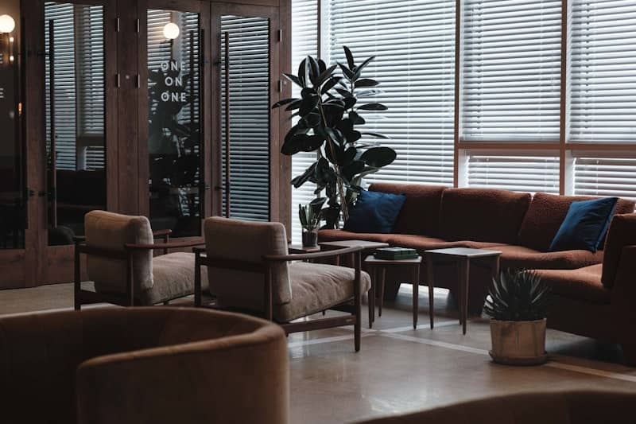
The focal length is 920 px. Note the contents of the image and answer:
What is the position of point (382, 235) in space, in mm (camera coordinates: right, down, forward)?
(568, 209, 8039)

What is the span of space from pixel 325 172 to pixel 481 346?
305 cm

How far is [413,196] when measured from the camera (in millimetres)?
8391

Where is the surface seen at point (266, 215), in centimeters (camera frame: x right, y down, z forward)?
(-56, 4, 997)

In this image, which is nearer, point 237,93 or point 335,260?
point 335,260

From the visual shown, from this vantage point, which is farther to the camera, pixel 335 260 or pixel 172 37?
pixel 172 37

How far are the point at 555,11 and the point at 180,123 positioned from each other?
12.5 ft

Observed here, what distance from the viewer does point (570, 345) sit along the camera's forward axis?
608 cm

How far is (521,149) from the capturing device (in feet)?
26.7

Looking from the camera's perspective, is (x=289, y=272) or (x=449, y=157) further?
(x=449, y=157)

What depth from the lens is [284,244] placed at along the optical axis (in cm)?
532

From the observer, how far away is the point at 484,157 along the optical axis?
848 cm

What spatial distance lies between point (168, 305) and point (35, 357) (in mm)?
3372

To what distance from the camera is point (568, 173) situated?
25.5ft

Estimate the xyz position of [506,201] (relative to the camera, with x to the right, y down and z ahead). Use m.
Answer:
(1.58, -0.09, 7.68)

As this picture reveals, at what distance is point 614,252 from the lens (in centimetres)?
562

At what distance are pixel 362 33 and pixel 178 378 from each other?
24.9 feet

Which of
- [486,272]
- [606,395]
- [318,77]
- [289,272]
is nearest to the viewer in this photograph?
[606,395]

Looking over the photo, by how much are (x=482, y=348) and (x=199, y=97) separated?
460 centimetres

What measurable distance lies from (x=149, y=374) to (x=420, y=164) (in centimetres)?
689

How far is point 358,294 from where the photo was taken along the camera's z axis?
589 cm

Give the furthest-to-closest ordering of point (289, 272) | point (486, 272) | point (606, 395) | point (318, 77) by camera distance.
point (318, 77) > point (486, 272) > point (289, 272) > point (606, 395)

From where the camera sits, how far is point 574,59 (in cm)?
775
